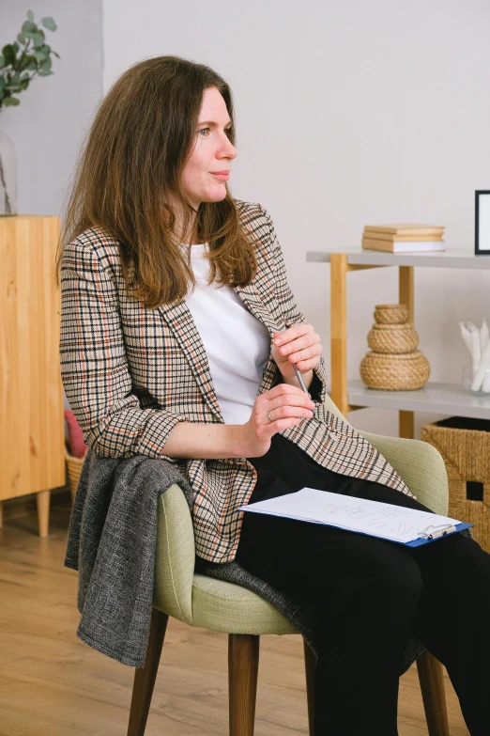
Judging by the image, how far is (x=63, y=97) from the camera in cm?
357

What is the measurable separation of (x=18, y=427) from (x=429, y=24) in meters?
1.67

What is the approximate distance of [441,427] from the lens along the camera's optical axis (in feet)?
8.98

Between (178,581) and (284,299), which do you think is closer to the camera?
(178,581)

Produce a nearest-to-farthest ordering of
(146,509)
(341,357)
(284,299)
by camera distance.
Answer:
1. (146,509)
2. (284,299)
3. (341,357)

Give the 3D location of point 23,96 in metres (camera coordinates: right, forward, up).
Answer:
(-0.76, 3.55, 0.93)

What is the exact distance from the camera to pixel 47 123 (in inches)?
141

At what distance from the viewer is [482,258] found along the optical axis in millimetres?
2531

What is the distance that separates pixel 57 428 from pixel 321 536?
1.85m

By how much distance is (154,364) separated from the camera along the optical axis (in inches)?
65.2

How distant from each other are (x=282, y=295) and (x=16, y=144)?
6.72 feet

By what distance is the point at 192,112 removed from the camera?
1690 millimetres

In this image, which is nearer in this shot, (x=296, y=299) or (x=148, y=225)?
(x=148, y=225)

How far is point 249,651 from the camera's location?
159 cm

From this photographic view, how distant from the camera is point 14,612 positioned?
262cm

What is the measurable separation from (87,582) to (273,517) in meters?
0.33

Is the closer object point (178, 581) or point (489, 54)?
point (178, 581)

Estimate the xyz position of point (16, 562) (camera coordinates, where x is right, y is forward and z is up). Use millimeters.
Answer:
(-659, 2996, -560)

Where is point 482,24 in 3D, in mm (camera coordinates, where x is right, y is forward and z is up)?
(648, 2844, 937)

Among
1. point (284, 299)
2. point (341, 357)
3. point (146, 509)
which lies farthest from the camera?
point (341, 357)

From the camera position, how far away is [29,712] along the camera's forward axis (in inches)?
82.6

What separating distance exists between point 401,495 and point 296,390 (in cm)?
33

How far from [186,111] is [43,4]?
83.5 inches
